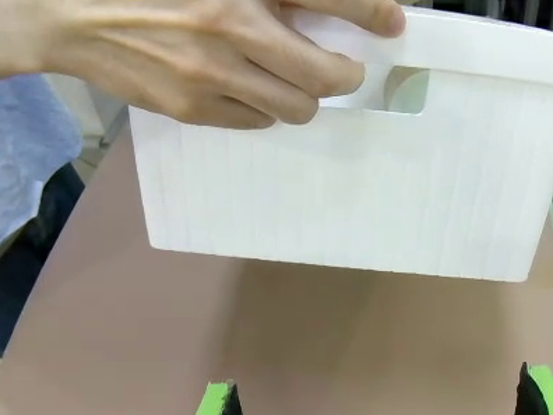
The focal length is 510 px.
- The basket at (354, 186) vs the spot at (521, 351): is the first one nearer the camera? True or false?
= True
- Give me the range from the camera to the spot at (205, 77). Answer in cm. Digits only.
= 18.7
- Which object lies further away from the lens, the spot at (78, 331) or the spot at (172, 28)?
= spot at (78, 331)
